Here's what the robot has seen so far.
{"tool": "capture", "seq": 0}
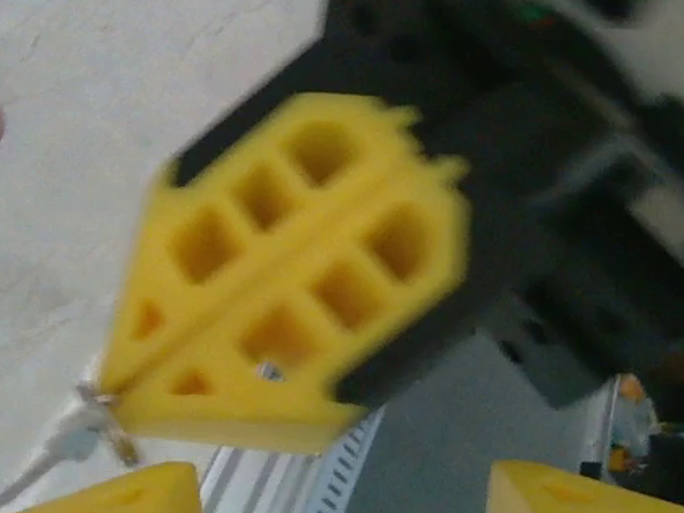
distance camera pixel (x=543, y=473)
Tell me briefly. In camera coordinates, pixel (x=543, y=473) has a depth of 3.3 inches.
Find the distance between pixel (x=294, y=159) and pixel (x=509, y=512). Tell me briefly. The distance separating pixel (x=294, y=159) and pixel (x=509, y=512) is roughly 2.4 inches.
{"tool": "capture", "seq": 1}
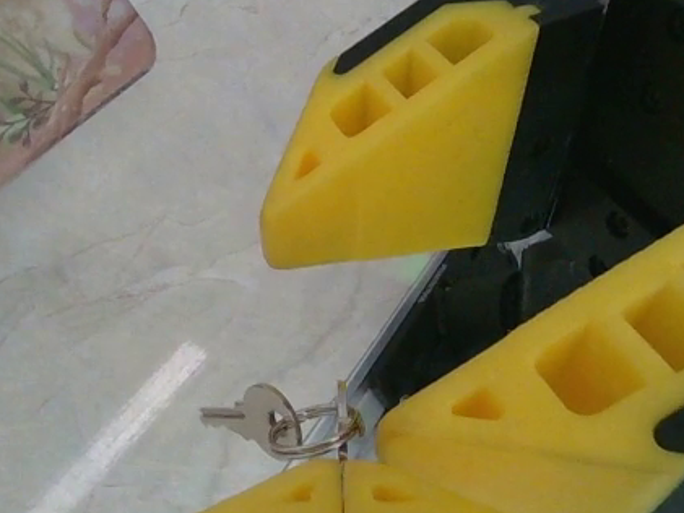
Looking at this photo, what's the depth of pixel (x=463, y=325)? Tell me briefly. Pixel (x=463, y=325) appears at a camera distance of 18.1 inches.
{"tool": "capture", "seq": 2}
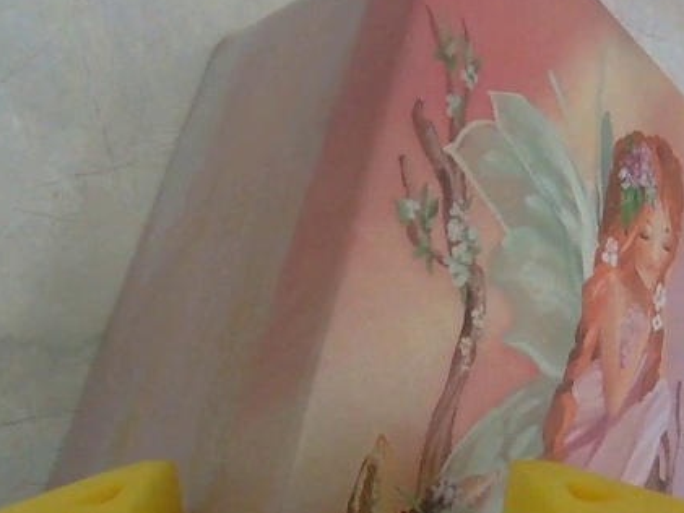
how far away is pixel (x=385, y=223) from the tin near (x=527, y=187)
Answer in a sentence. Between the tin near (x=527, y=187) and pixel (x=385, y=223), the distance is 1.2 inches.
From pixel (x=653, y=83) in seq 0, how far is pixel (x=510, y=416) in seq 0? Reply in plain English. Straight-line distance, pixel (x=653, y=83) in seq 0 to pixel (x=510, y=416) in seq 0: 25.3 inches.
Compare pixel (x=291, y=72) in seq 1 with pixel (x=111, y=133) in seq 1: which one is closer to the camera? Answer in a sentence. Pixel (x=291, y=72) in seq 1 and pixel (x=111, y=133) in seq 1 differ in depth, and the closer of them is pixel (x=111, y=133) in seq 1.
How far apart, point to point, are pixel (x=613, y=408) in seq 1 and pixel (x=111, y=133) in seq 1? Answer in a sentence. Measured point to point, pixel (x=613, y=408) in seq 1 and pixel (x=111, y=133) in seq 1 are 12.1 inches apart.
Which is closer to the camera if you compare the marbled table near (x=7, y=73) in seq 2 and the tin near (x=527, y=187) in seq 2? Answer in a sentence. Out of the marbled table near (x=7, y=73) in seq 2 and the tin near (x=527, y=187) in seq 2, closest to the camera is the tin.
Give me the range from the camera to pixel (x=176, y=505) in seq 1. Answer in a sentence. The distance from the camera to pixel (x=176, y=505) in seq 1 is 13.2 inches.
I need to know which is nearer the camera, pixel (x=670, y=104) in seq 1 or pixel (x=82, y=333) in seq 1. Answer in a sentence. The nearer to the camera, of pixel (x=670, y=104) in seq 1 and pixel (x=82, y=333) in seq 1, is pixel (x=670, y=104) in seq 1.
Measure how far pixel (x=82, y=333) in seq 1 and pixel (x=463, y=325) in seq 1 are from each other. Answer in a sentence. The distance separating pixel (x=82, y=333) in seq 1 and pixel (x=463, y=325) in seq 1 is roughly 10.3 inches.
